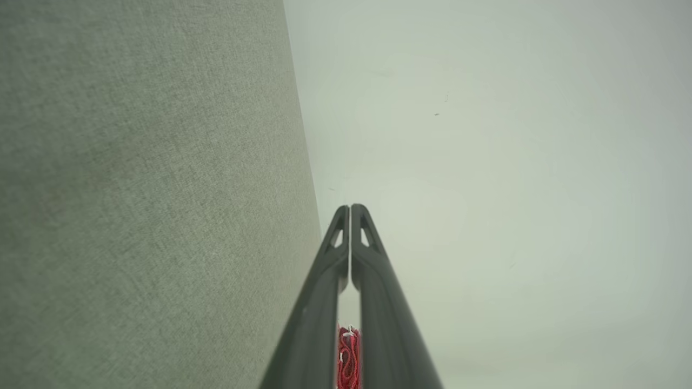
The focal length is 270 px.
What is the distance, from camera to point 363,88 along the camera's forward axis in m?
0.434

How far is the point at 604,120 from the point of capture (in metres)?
0.399

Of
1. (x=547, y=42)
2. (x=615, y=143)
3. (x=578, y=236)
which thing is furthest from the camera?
(x=578, y=236)

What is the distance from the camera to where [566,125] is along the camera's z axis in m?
0.398

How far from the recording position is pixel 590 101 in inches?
15.22

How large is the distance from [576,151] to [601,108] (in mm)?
73

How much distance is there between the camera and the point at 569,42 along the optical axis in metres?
0.358

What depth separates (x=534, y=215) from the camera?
0.456m

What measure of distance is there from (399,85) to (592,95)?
0.296 metres

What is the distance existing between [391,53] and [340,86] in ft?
0.315

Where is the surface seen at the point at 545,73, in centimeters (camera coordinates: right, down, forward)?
(29.2, -19.4, 37.3)

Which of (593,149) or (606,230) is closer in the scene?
(593,149)

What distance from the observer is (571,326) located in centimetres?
54.7

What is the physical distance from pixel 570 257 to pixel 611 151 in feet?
0.679

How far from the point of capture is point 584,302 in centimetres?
53.0

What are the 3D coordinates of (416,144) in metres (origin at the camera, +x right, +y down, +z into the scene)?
(0.124, -0.107, 0.467)

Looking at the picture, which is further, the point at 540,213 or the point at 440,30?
the point at 540,213

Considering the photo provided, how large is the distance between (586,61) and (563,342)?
0.572 metres

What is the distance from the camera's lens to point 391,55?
407 millimetres

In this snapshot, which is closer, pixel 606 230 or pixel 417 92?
pixel 417 92

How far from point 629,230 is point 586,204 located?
0.453ft

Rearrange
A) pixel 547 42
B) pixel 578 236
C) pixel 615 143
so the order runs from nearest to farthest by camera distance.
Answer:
pixel 547 42 → pixel 615 143 → pixel 578 236

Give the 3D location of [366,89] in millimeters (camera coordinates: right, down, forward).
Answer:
(32, -192, 434)
